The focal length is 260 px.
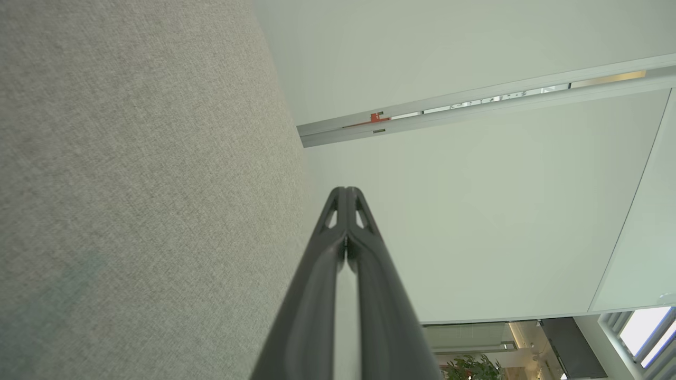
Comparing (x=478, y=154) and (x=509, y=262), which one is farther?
(x=509, y=262)

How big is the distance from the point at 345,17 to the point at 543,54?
462 mm

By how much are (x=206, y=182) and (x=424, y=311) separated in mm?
1144

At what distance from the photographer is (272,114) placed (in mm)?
324

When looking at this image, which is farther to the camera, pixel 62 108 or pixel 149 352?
pixel 149 352

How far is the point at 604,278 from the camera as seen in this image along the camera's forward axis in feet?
2.898

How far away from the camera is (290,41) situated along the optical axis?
63.8 cm

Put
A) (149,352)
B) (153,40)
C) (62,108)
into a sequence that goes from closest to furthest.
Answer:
(62,108) < (149,352) < (153,40)

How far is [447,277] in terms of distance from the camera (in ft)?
3.157

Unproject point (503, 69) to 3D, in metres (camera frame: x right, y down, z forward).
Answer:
(0.394, -0.264, 0.597)

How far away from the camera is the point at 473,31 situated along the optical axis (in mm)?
571

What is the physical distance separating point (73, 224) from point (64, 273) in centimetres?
2.3

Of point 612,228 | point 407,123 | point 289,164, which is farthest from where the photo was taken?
point 612,228

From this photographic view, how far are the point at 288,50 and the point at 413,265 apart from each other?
2.697 ft

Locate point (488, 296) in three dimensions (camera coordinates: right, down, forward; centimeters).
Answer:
(58.8, 45.1, 98.0)

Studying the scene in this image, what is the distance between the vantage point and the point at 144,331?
0.469 feet

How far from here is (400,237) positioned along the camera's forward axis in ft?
2.928

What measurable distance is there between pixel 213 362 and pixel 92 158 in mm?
163

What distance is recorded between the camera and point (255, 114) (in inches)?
11.20

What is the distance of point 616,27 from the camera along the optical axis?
517mm

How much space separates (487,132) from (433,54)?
255 millimetres

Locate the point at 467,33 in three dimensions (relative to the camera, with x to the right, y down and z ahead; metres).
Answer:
(0.295, -0.337, 0.574)
